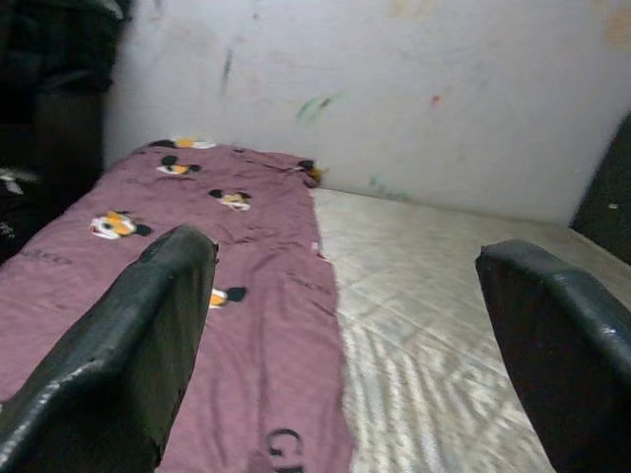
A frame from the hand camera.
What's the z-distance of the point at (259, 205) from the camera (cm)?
112.0 cm.
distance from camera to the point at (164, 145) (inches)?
50.6 in.
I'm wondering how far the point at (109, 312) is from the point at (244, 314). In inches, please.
25.5 in.
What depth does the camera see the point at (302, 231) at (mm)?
1021 mm.
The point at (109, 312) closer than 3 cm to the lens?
No.
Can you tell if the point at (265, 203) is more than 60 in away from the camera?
No.
